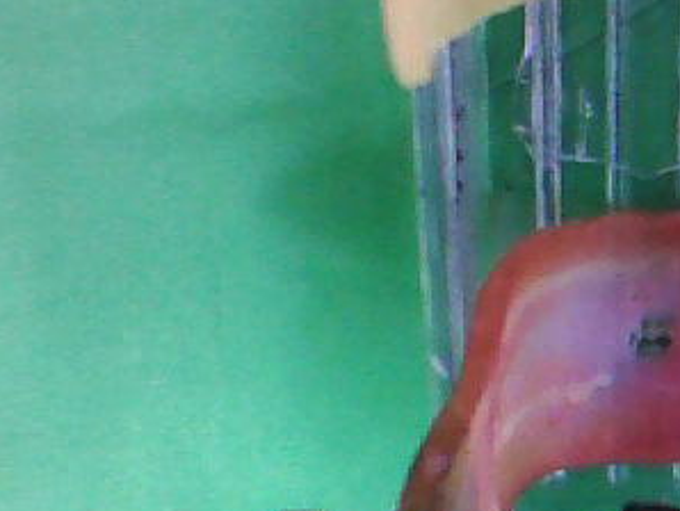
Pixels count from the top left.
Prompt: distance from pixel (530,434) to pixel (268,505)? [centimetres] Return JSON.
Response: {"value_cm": 5.0}

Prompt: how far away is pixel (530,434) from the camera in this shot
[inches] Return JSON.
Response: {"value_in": 6.9}

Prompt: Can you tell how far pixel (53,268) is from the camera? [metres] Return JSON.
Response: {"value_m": 0.187}

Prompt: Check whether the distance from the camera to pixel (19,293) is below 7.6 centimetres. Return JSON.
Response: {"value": false}

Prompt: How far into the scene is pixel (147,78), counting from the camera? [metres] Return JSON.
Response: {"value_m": 0.175}

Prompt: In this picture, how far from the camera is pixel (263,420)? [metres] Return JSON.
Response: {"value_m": 0.192}

